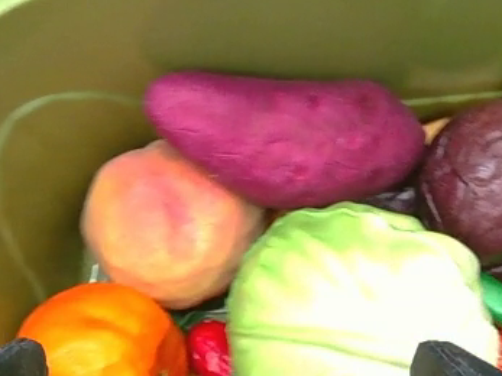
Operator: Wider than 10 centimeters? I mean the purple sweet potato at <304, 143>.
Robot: no
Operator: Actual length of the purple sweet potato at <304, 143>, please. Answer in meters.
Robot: ~0.099 meters
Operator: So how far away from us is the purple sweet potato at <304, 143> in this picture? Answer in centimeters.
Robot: ~22.3 centimeters
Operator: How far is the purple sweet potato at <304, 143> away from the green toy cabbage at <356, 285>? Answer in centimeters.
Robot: ~5.8 centimeters
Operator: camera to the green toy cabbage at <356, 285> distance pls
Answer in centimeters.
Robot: ~19.7 centimeters
